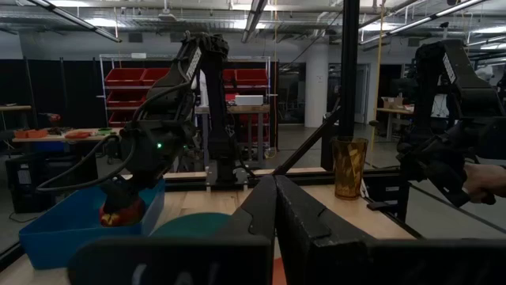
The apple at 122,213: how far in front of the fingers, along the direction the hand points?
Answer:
Around 268 mm forward.
